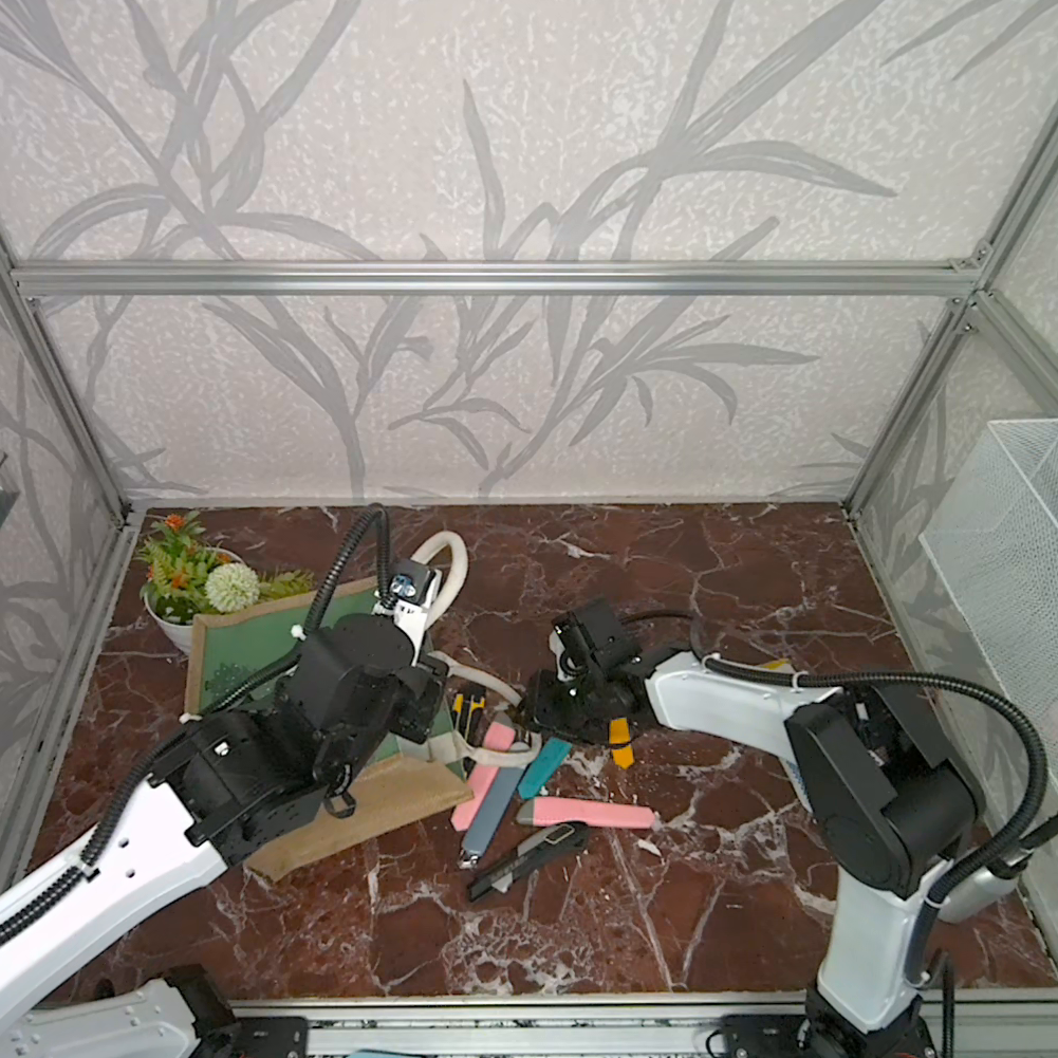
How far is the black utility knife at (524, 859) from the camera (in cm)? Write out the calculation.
Physical size ≈ 15.3 cm
Edges: (465, 895), (582, 823)
Apparent size = √((582 − 465)² + (895 − 823)²) = 137 px
Focal length ≈ 780 px
Distance from the camera = focal length × physical size ÷ apparent size = 780 × 15.3 ÷ 137 = 87.1 cm
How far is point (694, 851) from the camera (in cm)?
88.6
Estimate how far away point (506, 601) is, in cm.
111.4
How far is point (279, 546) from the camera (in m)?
1.19
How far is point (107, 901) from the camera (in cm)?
42.9
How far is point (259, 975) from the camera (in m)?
0.80
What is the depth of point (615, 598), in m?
1.12
